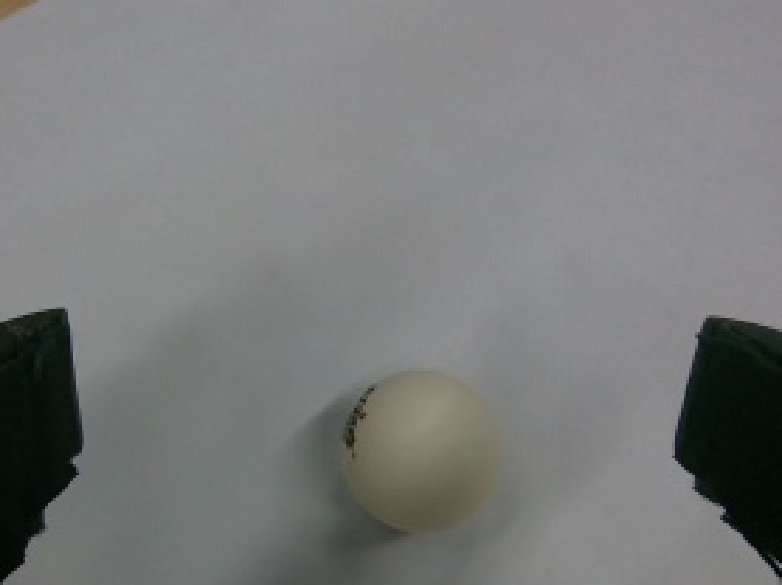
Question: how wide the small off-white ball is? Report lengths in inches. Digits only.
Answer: 1.5

